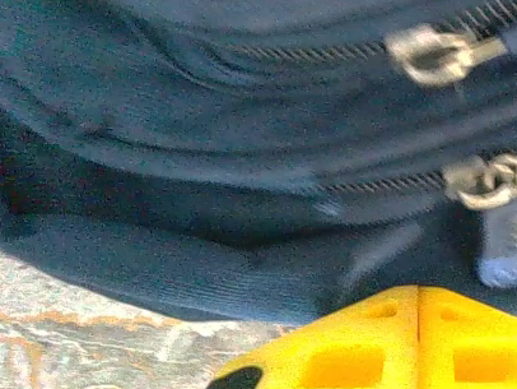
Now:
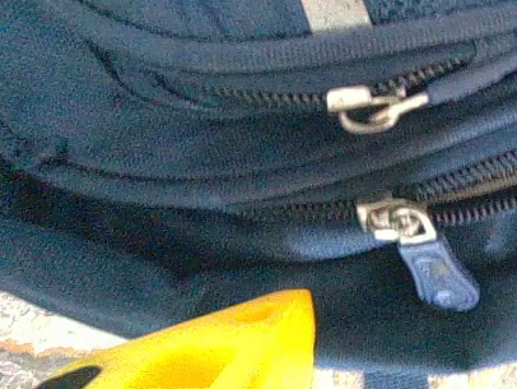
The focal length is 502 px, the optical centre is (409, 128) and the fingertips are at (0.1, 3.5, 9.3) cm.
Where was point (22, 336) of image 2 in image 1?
[65, 306]
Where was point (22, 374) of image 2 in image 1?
[67, 343]
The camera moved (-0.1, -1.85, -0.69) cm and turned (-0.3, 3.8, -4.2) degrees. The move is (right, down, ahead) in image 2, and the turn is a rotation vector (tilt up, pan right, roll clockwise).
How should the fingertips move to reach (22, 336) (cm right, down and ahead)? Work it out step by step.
Match in image 1: (65, 306)
Lens distortion: small
Without the rotation = (65, 306) rotated by (0.3, -3.8, 4.2) degrees = (1, 284)
Disparity in y = 284 - 336 = -52 px
Pixels from centre = 284 - 128 = 156 px
Depth = (focal length × move down - pixels from centre × move ahead) / disparity = (502 × (-1.85) - 156 × (-0.69)) / (-52) = (-928.7 - (-107.64)) / (-52) = -821.06 / (-52) = 15.8 cm
Right of the camera ≈ -12.4 cm
Down from the camera ≈ 6.6 cm
From the fingertips = (right, down, depth) - fingertips = (-12.4, 6.6, 15.8) - (0.1, 3.5, 9.3) = (-12.5, 3.1, 6.5) cm
If I closed now, would that point be between the fingertips? no
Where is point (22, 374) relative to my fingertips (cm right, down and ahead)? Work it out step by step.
Match in image 1: (67, 343)
Lens distortion: small
Without the rotation = (67, 343) rotated by (0.3, -3.8, 4.2) degrees = (1, 323)
Disparity in y = 323 - 374 = -51 px
Pixels from centre = 323 - 128 = 195 px
Depth = (focal length × move down - pixels from centre × move ahead) / disparity = (502 × (-1.85) - 195 × (-0.69)) / (-51) = (-928.7 - (-134.55)) / (-51) = -794.15 / (-51) = 15.6 cm
Right of the camera ≈ -12.2 cm
Down from the camera ≈ 7.7 cm
From the fingertips = (right, down, depth) - fingertips = (-12.2, 7.7, 15.6) - (0.1, 3.5, 9.3) = (-12.3, 4.2, 6.3) cm
If I closed now, would that point be between the fingertips? no
